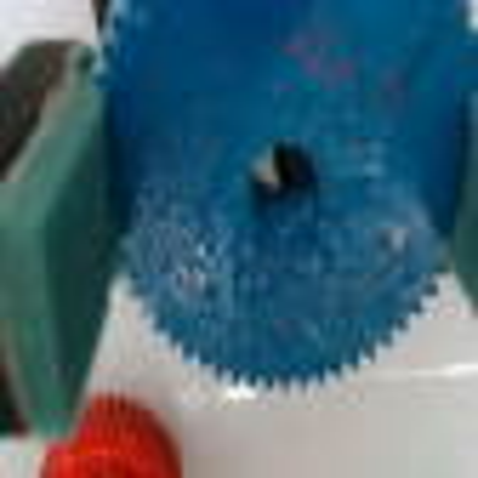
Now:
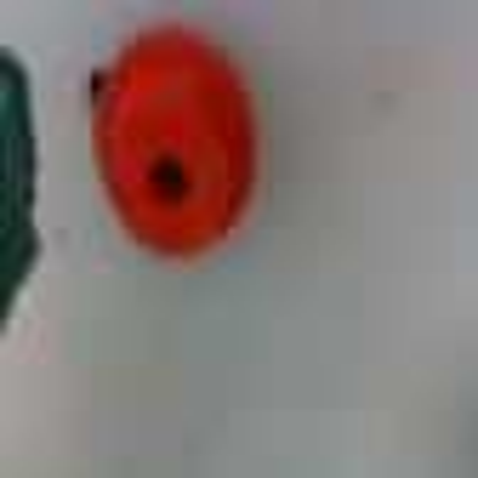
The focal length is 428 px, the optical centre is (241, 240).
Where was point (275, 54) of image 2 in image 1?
out of view
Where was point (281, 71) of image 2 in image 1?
out of view
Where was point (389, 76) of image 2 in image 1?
out of view
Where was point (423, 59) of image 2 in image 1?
out of view
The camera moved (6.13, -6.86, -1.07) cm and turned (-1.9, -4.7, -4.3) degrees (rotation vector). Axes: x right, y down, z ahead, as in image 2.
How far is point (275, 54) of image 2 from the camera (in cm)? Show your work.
Same point in image 1: out of view, so can't triangulate
Depth ~ 26.6 cm
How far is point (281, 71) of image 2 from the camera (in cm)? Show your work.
Same point in image 1: out of view, so can't triangulate
Depth ~ 26.9 cm
